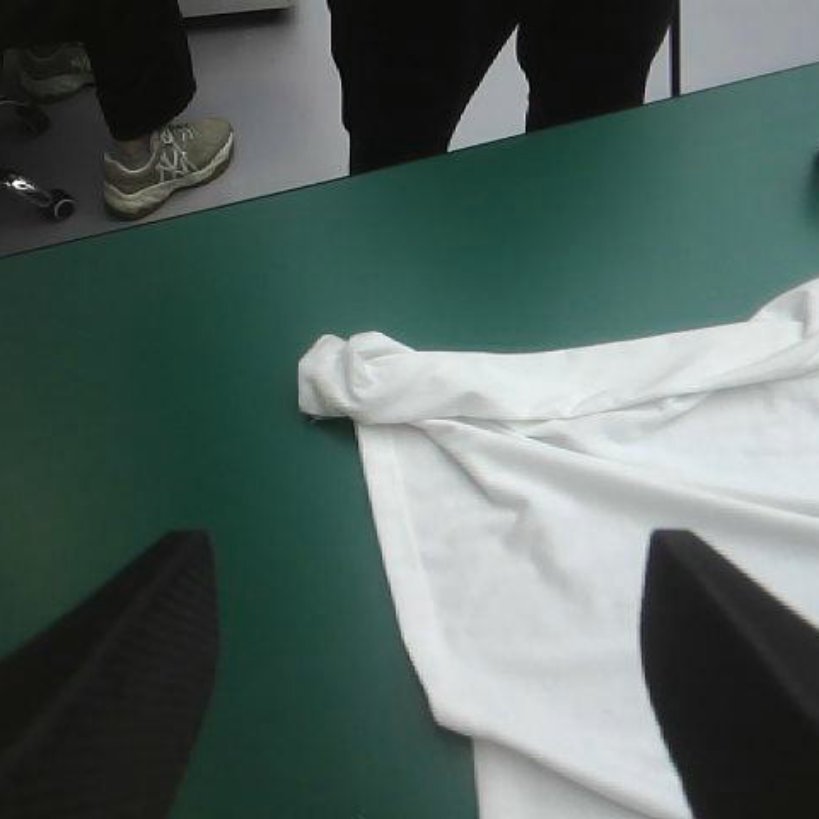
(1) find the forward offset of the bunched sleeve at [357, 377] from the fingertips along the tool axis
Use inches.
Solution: 15 in
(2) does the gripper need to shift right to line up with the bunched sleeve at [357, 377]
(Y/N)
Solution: N
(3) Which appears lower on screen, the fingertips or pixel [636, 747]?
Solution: pixel [636, 747]
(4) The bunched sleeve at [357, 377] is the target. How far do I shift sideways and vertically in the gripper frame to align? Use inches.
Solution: left: 2 in, down: 5 in
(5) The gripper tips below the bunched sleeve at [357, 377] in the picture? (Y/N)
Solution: Y
